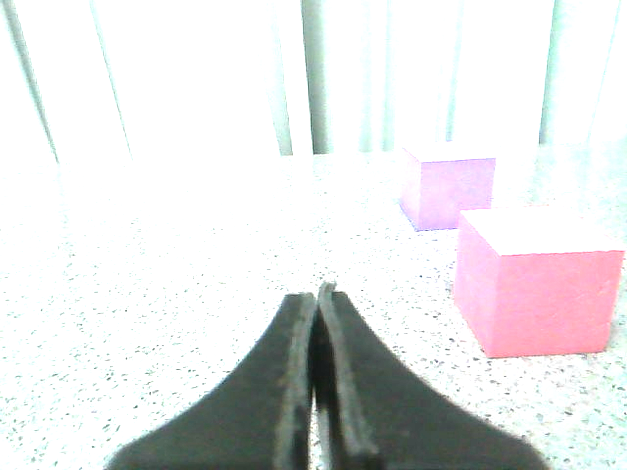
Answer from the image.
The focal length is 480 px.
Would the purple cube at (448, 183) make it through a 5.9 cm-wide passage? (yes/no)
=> no
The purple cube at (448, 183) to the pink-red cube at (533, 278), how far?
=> about 16.2 cm
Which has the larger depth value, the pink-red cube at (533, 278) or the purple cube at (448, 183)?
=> the purple cube
